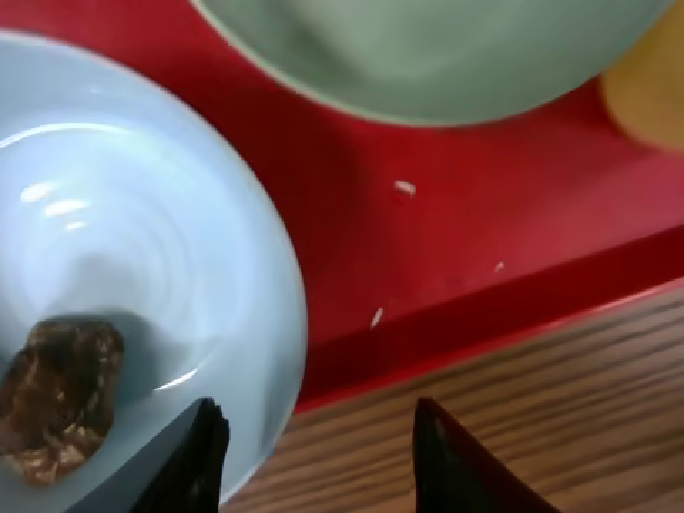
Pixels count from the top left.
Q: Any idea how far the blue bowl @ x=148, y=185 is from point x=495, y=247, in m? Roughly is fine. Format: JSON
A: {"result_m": 0.11}
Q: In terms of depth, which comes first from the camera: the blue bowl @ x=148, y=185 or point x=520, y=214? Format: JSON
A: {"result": "blue bowl @ x=148, y=185"}
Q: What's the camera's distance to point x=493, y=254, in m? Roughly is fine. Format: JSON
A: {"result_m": 0.15}
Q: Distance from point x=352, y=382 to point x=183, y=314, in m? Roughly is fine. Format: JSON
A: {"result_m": 0.06}
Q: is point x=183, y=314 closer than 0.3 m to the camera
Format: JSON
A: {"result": true}
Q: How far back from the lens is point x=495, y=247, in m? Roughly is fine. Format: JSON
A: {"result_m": 0.15}
